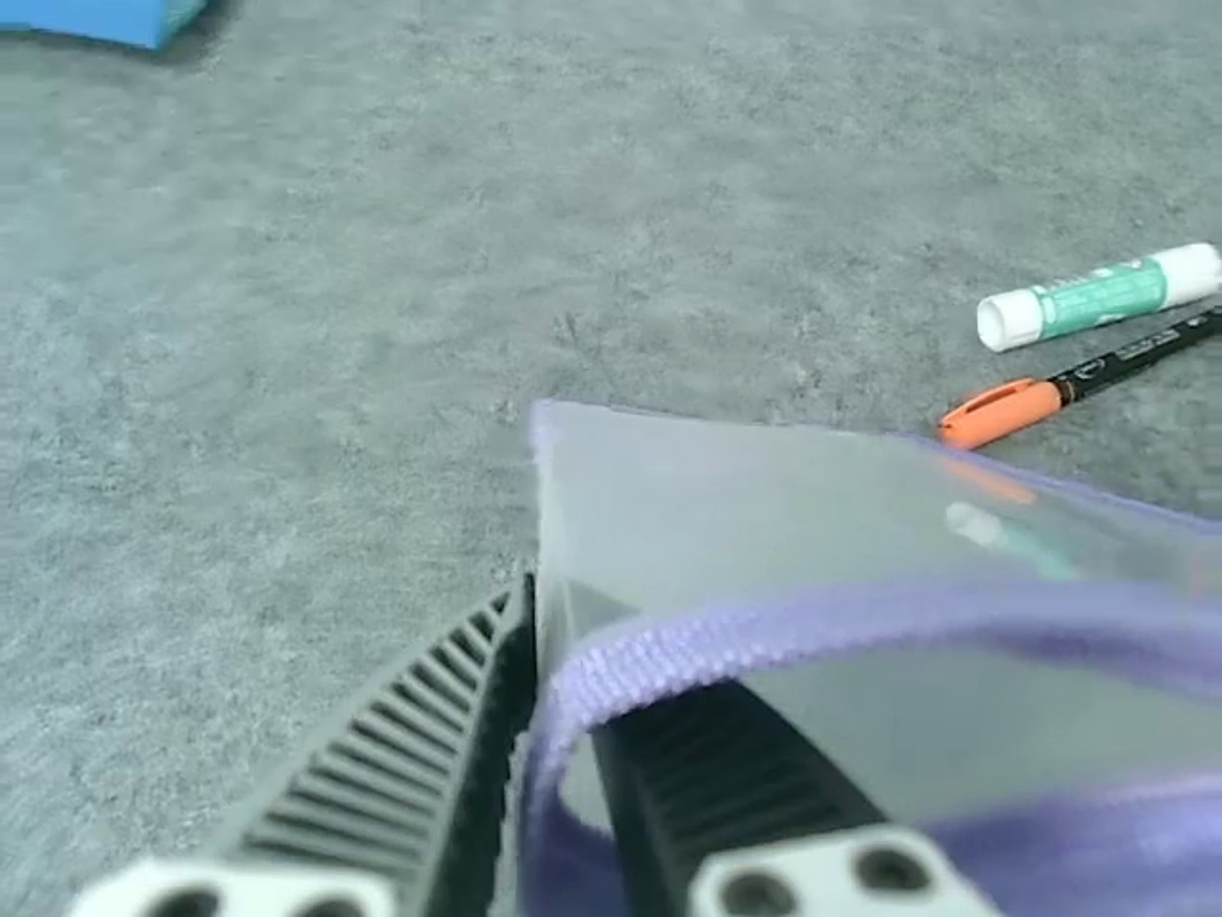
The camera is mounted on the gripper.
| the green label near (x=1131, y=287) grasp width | 0.7 in |
